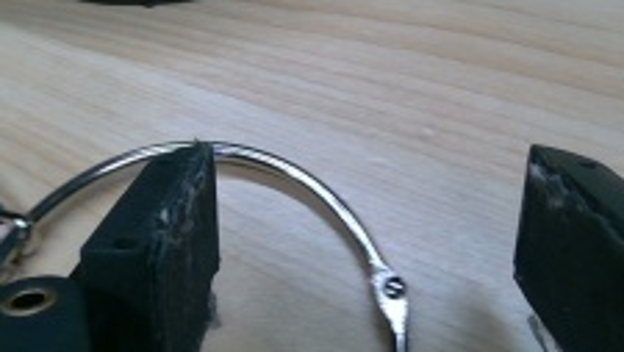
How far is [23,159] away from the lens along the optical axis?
0.141 metres

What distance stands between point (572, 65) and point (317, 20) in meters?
0.065

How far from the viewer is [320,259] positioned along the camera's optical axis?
124mm

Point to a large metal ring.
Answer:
[373, 259]

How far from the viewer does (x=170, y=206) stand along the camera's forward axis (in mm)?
78

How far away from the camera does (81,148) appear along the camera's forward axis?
0.141 metres

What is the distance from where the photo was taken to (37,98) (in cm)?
15.0

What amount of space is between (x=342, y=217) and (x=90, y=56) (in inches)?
3.18

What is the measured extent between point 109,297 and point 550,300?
0.060 metres

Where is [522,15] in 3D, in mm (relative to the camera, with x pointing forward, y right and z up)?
(156, 55, 42)

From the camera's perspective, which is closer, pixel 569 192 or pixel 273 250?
pixel 569 192

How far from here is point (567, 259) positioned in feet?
0.269

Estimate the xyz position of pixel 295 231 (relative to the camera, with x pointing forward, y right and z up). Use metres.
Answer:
(0.128, -0.003, -0.012)

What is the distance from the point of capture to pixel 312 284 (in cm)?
12.1

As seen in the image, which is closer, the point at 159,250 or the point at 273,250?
the point at 159,250

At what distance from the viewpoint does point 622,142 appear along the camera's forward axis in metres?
0.135

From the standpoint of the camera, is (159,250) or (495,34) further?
(495,34)
